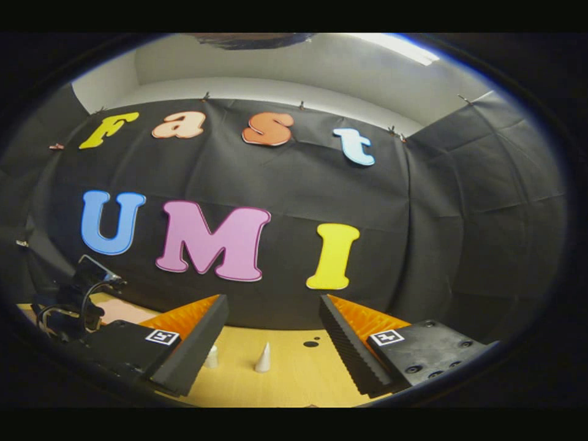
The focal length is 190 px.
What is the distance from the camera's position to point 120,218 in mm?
439

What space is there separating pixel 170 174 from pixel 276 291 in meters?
0.59

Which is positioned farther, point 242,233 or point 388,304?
point 388,304

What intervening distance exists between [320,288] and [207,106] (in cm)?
96.0

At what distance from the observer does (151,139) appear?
48.4cm

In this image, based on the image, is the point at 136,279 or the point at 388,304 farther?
the point at 388,304

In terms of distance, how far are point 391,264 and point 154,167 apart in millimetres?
1042

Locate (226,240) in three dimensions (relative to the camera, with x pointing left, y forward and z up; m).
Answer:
(0.207, 0.543, -0.068)

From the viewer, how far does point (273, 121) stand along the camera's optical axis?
0.63 metres

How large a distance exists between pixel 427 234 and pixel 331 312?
838mm

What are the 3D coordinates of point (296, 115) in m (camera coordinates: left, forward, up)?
(-0.028, 0.656, 0.507)

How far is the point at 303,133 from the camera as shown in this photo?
645 millimetres

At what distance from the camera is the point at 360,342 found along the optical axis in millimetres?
67

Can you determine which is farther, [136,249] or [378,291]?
[378,291]

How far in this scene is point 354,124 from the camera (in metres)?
0.72

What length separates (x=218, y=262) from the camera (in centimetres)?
53.5

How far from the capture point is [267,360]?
0.32m

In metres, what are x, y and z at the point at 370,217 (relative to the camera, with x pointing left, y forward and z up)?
(-0.298, 0.677, 0.020)

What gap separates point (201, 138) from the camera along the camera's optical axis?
21.52 inches

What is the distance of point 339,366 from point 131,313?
2.735ft

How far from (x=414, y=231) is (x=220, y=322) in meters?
0.86
